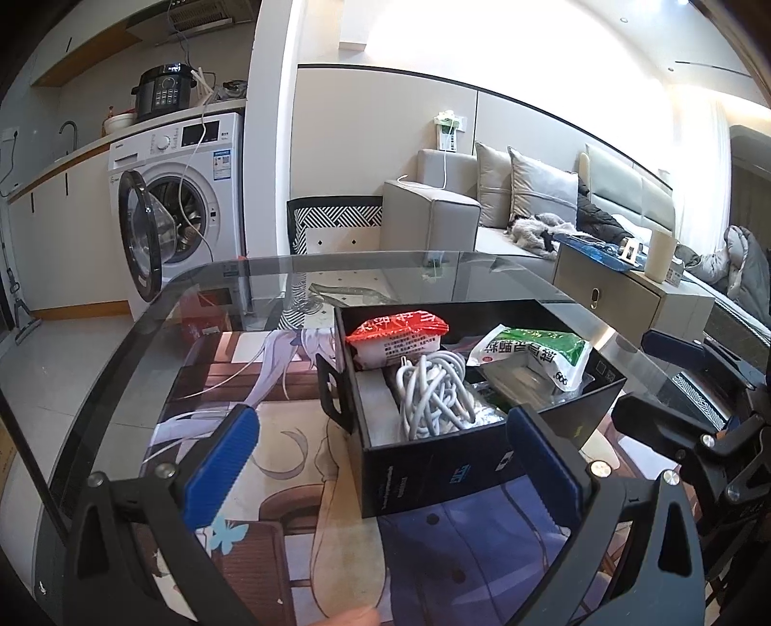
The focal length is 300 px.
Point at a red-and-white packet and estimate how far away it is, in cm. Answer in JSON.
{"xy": [381, 342], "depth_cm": 17.1}
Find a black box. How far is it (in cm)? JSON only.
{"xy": [413, 475], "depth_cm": 12.5}
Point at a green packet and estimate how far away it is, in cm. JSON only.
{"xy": [560, 355], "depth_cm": 16.0}
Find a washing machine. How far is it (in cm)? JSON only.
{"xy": [156, 227], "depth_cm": 63.9}
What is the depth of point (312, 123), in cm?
129.4
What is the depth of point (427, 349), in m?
0.181
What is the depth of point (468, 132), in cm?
145.0
